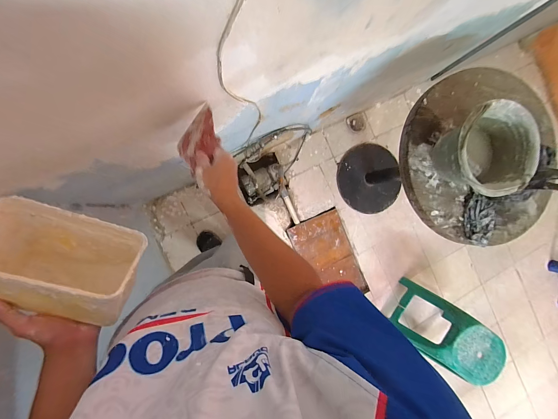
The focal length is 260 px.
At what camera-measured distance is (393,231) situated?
1613mm

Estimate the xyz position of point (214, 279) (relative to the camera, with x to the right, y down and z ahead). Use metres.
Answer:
(-0.119, 0.128, 0.478)

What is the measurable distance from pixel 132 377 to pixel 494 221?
1.06 m

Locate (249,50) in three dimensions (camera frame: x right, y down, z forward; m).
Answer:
(-0.048, -0.256, 0.417)

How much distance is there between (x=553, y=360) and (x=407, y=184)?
6.553 feet

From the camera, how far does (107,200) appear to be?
876mm

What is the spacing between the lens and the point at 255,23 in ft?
1.17

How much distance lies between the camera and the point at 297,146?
1477 millimetres

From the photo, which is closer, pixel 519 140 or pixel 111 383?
pixel 111 383

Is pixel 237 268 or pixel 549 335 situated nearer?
pixel 237 268

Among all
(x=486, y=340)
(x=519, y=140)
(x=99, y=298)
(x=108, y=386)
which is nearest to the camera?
(x=108, y=386)

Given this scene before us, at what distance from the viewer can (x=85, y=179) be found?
63.5 cm

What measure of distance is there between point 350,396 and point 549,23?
97.67 inches

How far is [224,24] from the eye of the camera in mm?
331

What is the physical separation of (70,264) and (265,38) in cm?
48.5

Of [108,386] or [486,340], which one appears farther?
[486,340]

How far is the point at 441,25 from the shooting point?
73.8 centimetres

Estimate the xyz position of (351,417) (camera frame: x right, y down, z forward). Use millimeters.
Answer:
(44, 127, 158)

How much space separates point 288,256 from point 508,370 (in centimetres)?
223.0

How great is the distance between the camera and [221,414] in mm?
183

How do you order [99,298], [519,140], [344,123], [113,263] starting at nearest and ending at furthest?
[99,298]
[113,263]
[519,140]
[344,123]

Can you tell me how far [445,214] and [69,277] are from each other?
0.98 meters

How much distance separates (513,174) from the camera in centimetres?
74.3
